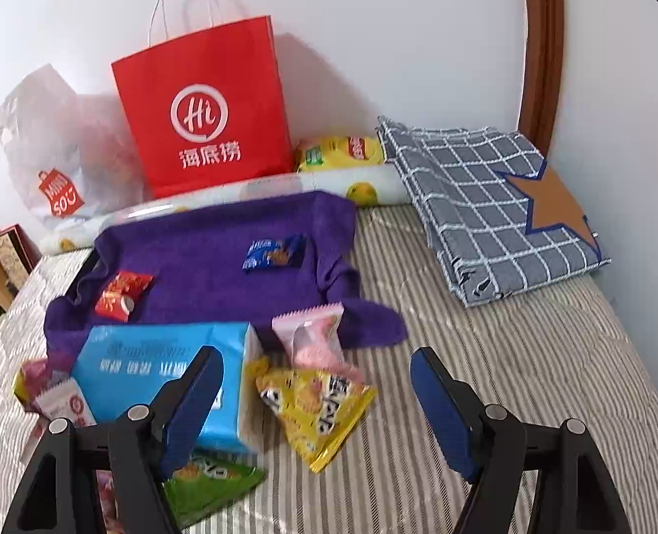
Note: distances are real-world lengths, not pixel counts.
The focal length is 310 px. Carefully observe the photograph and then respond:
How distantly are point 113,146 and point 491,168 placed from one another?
1.948ft

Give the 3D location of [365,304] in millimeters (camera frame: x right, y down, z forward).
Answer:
(30, 31, 247)

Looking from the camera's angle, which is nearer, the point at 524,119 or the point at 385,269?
the point at 385,269

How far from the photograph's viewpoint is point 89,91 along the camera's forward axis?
0.354 metres

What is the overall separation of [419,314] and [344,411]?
0.414ft

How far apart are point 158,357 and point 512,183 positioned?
1.517 ft

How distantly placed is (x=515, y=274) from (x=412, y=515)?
0.236 m

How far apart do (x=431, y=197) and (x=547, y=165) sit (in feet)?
0.846

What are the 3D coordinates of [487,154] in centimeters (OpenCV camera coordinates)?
(24.7, -17.6, 40.5)

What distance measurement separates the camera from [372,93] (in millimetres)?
451

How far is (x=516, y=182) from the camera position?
36.8cm

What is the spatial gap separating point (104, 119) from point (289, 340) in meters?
0.485

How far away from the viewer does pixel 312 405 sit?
0.171 metres

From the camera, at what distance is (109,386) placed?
0.160 m

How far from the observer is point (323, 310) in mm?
227

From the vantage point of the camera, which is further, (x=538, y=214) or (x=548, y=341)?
(x=538, y=214)

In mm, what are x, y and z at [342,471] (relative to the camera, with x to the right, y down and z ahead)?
(11, 139, 174)

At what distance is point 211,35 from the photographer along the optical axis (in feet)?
0.886

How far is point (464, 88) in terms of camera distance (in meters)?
0.441

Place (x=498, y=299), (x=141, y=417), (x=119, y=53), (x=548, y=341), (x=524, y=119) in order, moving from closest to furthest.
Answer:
(x=141, y=417)
(x=548, y=341)
(x=498, y=299)
(x=119, y=53)
(x=524, y=119)

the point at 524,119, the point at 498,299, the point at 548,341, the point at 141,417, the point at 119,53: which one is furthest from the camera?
the point at 524,119

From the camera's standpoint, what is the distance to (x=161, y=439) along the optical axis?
0.059 meters

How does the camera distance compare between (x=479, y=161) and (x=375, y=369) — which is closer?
(x=375, y=369)
